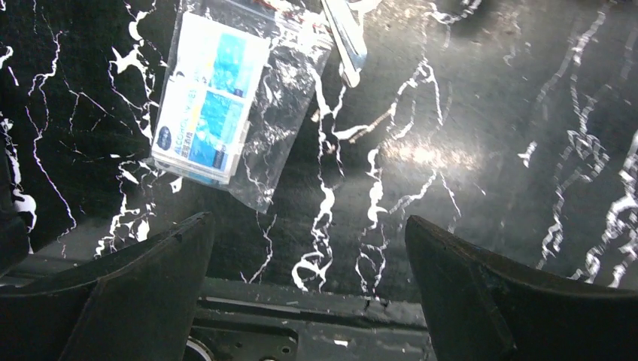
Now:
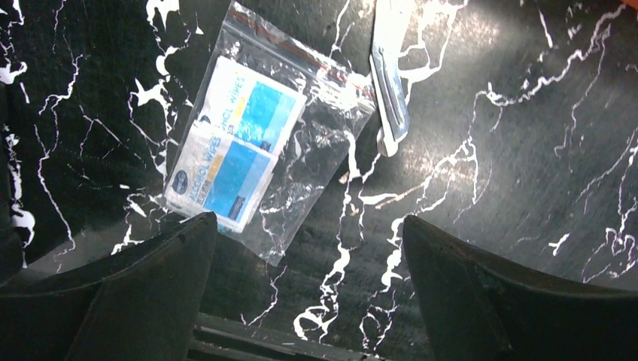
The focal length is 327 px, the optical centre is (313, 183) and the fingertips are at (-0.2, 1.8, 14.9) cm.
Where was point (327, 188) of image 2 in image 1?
[301, 128]
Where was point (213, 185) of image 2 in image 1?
[194, 136]
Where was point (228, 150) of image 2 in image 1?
[204, 101]
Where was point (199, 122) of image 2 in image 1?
[175, 76]
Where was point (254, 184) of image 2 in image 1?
[233, 131]
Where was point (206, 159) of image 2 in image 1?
[185, 112]
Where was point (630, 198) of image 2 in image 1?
[585, 98]
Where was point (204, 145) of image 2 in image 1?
[181, 99]
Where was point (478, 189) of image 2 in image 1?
[442, 110]
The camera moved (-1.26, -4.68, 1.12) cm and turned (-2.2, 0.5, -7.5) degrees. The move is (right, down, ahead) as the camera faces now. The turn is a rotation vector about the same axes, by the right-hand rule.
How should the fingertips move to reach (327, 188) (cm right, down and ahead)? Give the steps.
In image 1: (301, 128)
Lens distortion: small
Corrected for the turn = (301, 128) rotated by (2.2, -0.5, 7.5) degrees = (306, 114)
Disparity in y = 114 - 188 = -74 px
Pixels from centre = 114 - 183 = -69 px
Depth = (focal length * move down - pixels from centre * move ahead) / disparity = (327 * (-4.68) - (-69) * 1.12) / (-74) = (-1530.36 - (-77.28)) / (-74) = -1453.08 / (-74) = 19.6 cm
Right of the camera = (x - centre x) * depth / focal length = (327 - 313) * 19.6 / 327 = 0.8 cm
Down from the camera = (y - centre y) * depth / focal length = (188 - 183) * 19.6 / 327 = 0.3 cm
Offset = (right, down, depth) - fingertips = (0.8, 0.3, 19.6) - (-0.2, 1.8, 14.9) = (1.0, -1.5, 4.7) cm
Would the fingertips close on that exact spot? no
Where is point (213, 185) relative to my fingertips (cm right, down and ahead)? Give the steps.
In image 1: (194, 136)
Lens distortion: small
Corrected for the turn = (194, 136) rotated by (2.2, -0.5, 7.5) degrees = (198, 107)
Disparity in y = 107 - 185 = -78 px
Pixels from centre = 107 - 183 = -76 px
Depth = (focal length * move down - pixels from centre * move ahead) / disparity = (327 * (-4.68) - (-76) * 1.12) / (-78) = (-1530.36 - (-85.12)) / (-78) = -1445.24 / (-78) = 18.5 cm
Right of the camera = (x - centre x) * depth / focal length = (213 - 313) * 18.5 / 327 = -5.7 cm
Down from the camera = (y - centre y) * depth / focal length = (185 - 183) * 18.5 / 327 = 0.1 cm
Offset = (right, down, depth) - fingertips = (-5.7, 0.1, 18.5) - (-0.2, 1.8, 14.9) = (-5.5, -1.7, 3.6) cm
Would the fingertips close on that exact spot? no
